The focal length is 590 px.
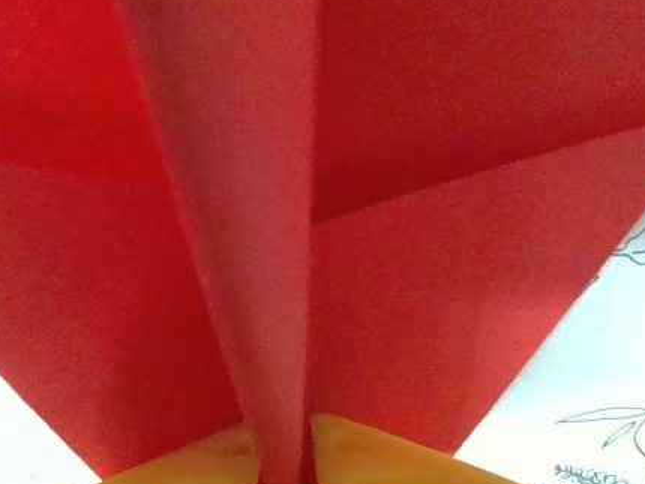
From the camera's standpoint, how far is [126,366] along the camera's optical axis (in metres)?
0.082

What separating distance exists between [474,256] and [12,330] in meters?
0.067

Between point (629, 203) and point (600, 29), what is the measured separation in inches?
0.97

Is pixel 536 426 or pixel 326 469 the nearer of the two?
pixel 326 469

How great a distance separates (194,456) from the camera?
7.4cm

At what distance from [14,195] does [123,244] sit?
15mm

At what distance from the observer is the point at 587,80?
0.078 metres

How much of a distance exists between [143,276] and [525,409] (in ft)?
0.212

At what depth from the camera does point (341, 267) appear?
0.079m

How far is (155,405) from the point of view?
84 millimetres

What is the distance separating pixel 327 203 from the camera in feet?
0.249

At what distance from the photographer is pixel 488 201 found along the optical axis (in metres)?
0.084

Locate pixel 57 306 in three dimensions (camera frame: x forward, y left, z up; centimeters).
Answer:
(7.9, 3.7, -0.9)

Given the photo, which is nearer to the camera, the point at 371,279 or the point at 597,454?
the point at 371,279

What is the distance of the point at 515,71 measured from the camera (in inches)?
3.07

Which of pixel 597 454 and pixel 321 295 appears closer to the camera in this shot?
pixel 321 295

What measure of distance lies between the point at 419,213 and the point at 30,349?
0.193 ft

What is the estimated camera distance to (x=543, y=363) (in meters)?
0.094

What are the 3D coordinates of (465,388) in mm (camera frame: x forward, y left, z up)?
(94, -22, -23)

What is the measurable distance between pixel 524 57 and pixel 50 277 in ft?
0.228

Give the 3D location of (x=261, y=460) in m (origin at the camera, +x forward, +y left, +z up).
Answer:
(0.073, 0.008, -0.027)
